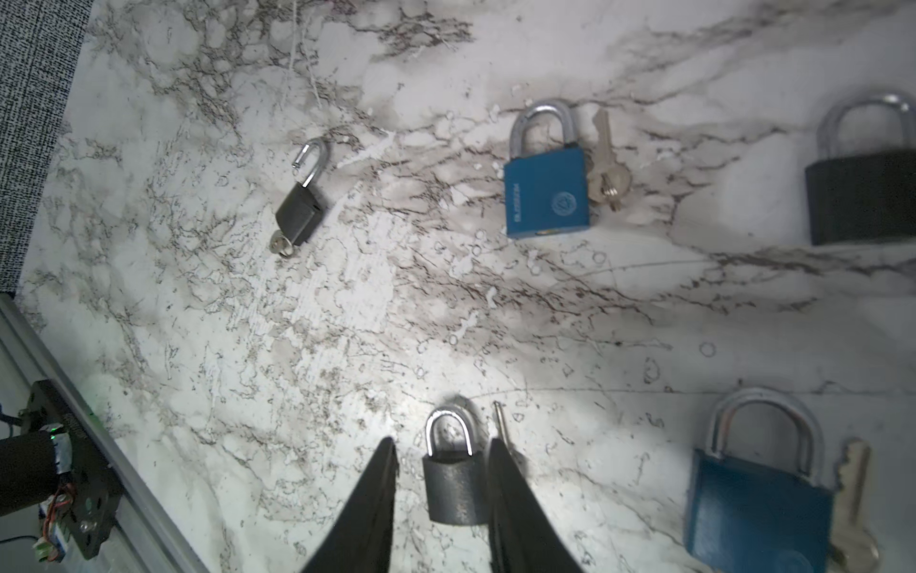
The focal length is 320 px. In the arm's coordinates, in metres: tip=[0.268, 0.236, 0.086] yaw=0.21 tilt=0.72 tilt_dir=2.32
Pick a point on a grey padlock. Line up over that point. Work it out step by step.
Grey padlock: at (453, 470)
Going straight down, the gripper lands at: (500, 400)
Offset right in the image ~ -0.022 m
Offset up in the image ~ -0.030 m
Image right, in the arm's axes = (cos(yaw), sin(yaw)) = (cos(0.21), sin(0.21)) = (0.978, 0.208)
Image up, in the arm's axes = (-sin(yaw), cos(yaw)) = (-0.208, 0.978)
Move = offset right * image right + offset up * image up = -0.022 * (0.978, 0.208) + (-0.030) * (-0.208, 0.978) = (-0.015, -0.034) m
Target = tip + move = (0.268, 0.236) + (-0.015, -0.034) = (0.253, 0.202) m
Distance to move = sqrt((-0.015)**2 + (-0.034)**2) = 0.037 m
Lined up already (within 0.02 m)? 0.037 >= 0.02, so no
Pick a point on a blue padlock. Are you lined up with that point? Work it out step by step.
Blue padlock: at (545, 177)
Going straight down, the gripper lands at: (500, 400)
Offset right in the image ~ 0.027 m
Offset up in the image ~ 0.099 m
Image right, in the arm's axes = (cos(yaw), sin(yaw)) = (cos(0.21), sin(0.21)) = (0.978, 0.208)
Image up, in the arm's axes = (-sin(yaw), cos(yaw)) = (-0.208, 0.978)
Move = offset right * image right + offset up * image up = 0.027 * (0.978, 0.208) + 0.099 * (-0.208, 0.978) = (0.006, 0.102) m
Target = tip + move = (0.268, 0.236) + (0.006, 0.102) = (0.274, 0.338) m
Distance to move = sqrt(0.006**2 + 0.102**2) = 0.102 m
Lined up (within 0.02 m)? 0.102 >= 0.02, so no
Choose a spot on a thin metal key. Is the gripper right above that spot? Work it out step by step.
Thin metal key: at (608, 175)
Going straight down, the gripper lands at: (500, 400)
Offset right in the image ~ 0.054 m
Offset up in the image ~ 0.100 m
Image right, in the arm's axes = (cos(yaw), sin(yaw)) = (cos(0.21), sin(0.21)) = (0.978, 0.208)
Image up, in the arm's axes = (-sin(yaw), cos(yaw)) = (-0.208, 0.978)
Move = offset right * image right + offset up * image up = 0.054 * (0.978, 0.208) + 0.100 * (-0.208, 0.978) = (0.032, 0.109) m
Target = tip + move = (0.268, 0.236) + (0.032, 0.109) = (0.300, 0.345) m
Distance to move = sqrt(0.032**2 + 0.109**2) = 0.114 m
Lined up (within 0.02 m)? 0.114 >= 0.02, so no
